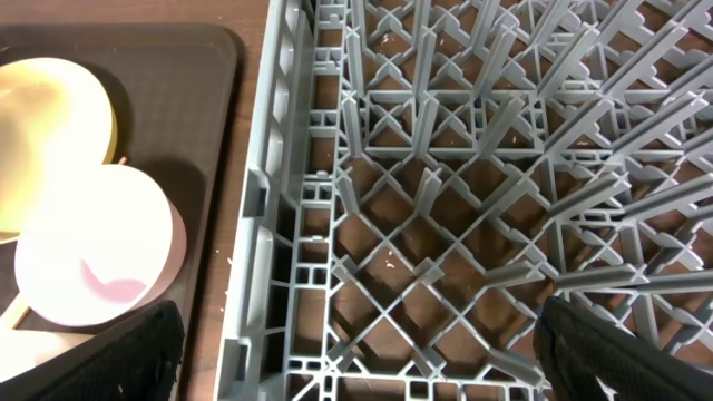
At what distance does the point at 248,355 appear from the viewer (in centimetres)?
19.2

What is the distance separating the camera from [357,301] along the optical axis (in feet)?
0.93

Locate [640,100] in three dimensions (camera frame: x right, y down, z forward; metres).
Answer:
(0.246, -0.084, 0.307)

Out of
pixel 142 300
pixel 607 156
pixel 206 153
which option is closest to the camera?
pixel 142 300

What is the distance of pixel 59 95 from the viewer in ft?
1.15

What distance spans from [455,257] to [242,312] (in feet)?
0.56

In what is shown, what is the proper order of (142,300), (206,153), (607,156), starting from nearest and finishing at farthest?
(142,300) < (607,156) < (206,153)

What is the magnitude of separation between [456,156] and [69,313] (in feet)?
1.04

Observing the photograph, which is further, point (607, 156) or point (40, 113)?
point (40, 113)

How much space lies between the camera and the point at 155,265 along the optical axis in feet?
0.98

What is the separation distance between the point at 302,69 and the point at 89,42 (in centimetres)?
25.1

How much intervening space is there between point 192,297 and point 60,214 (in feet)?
0.39

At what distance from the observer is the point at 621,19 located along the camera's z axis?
299mm

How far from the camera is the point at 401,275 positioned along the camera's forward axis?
286 mm

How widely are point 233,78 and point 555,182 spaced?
11.91 inches

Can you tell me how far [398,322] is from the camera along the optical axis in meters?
0.28

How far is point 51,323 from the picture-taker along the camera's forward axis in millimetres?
293

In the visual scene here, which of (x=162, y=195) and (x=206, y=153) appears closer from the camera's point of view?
(x=162, y=195)

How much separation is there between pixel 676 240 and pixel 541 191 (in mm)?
94

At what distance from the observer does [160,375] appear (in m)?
0.09

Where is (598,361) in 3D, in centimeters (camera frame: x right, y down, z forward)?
(5.0, 3.3, 7.3)

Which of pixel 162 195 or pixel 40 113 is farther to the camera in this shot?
pixel 40 113

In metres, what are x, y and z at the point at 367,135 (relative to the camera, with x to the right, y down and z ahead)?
(0.012, -0.055, 0.311)
